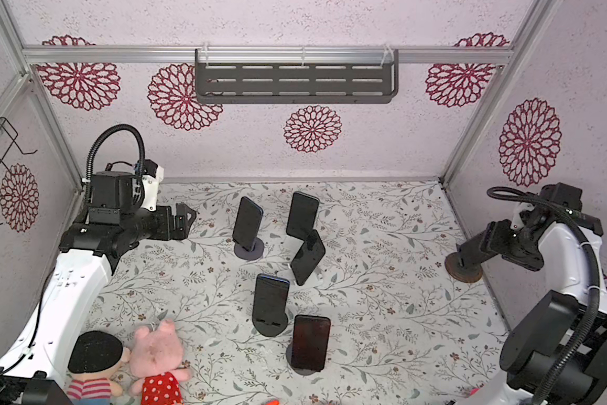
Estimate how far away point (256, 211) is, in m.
0.929
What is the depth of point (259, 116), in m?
1.110
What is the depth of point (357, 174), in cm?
127.7
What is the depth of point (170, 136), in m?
1.155
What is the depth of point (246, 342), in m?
0.906
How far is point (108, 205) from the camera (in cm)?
60.3
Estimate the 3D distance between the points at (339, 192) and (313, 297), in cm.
38.5
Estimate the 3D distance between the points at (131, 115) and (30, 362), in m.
0.813
